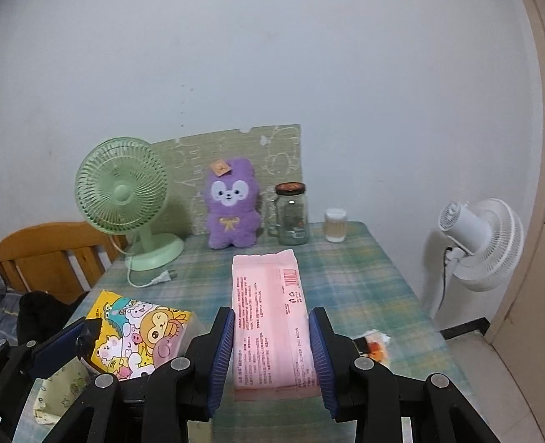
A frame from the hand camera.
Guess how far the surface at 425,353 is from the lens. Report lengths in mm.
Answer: 288 millimetres.
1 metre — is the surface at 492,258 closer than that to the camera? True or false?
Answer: True.
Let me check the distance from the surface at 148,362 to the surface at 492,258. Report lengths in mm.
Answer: 764 millimetres.
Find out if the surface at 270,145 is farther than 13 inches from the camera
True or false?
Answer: True.
